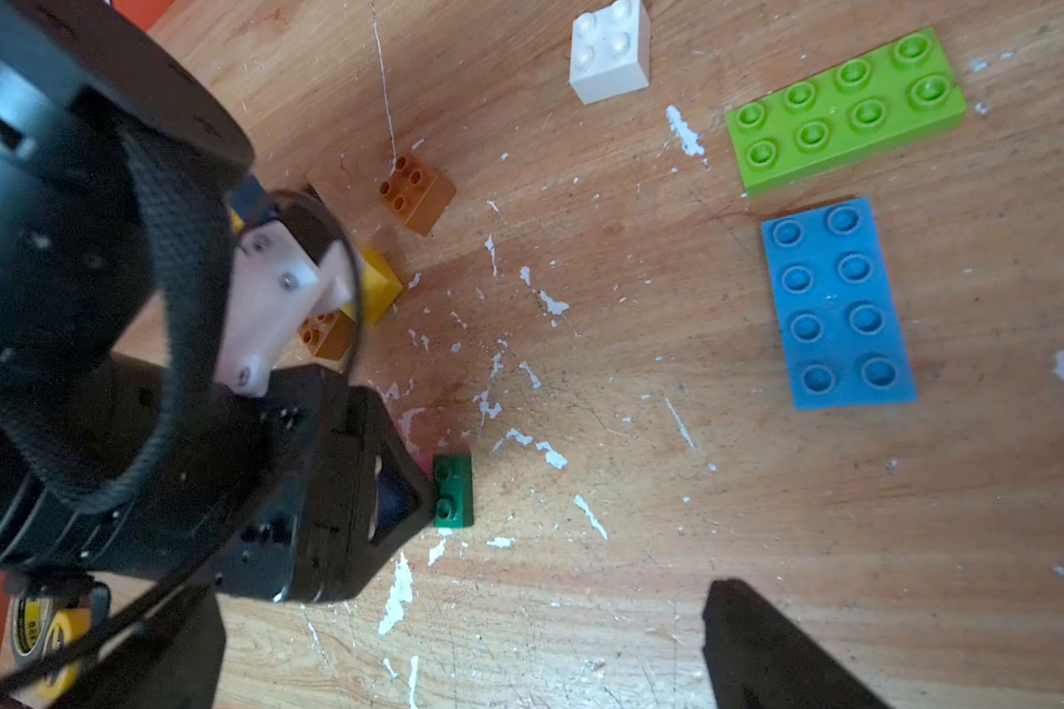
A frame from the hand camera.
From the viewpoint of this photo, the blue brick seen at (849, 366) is 17 centimetres away.
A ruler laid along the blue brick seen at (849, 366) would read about 6 centimetres.
